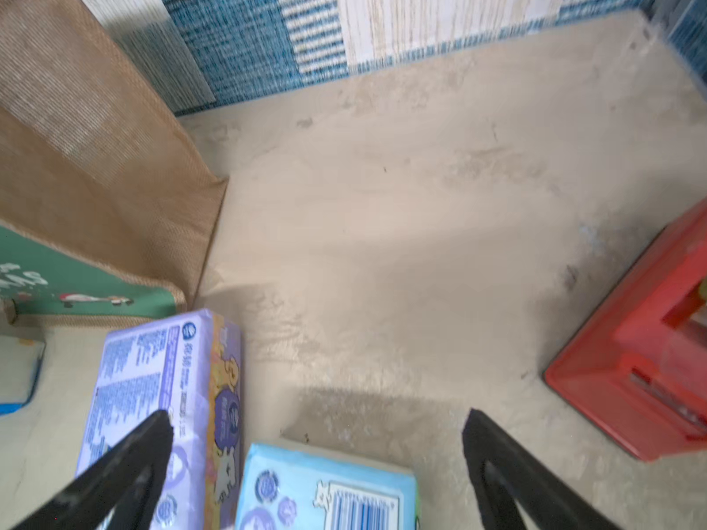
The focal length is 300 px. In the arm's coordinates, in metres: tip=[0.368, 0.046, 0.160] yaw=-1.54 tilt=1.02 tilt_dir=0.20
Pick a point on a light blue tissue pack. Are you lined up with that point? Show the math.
Light blue tissue pack: pixel (306, 488)
Going straight down, the gripper lands at: (372, 443)
Gap right in the picture ≈ -0.032 m
Gap up in the picture ≈ -0.022 m
Picture right, in the arm's axes = (cos(yaw), sin(yaw)) = (cos(-1.54), sin(-1.54)) = (0.031, -1.000)
Picture up, in the arm's axes = (-sin(yaw), cos(yaw)) = (1.000, 0.031)
Move = gap right × picture right + gap up × picture up = -0.032 × (0.031, -1.000) + (-0.022) × (1.000, 0.031) = (-0.023, 0.031) m
Target = tip + move = (0.368, 0.046) + (-0.023, 0.031) = (0.345, 0.077) m
Distance to move = √((-0.023)² + 0.031²) = 0.039 m
Lined up (within 0.02 m)? 0.039 ≥ 0.02, so no
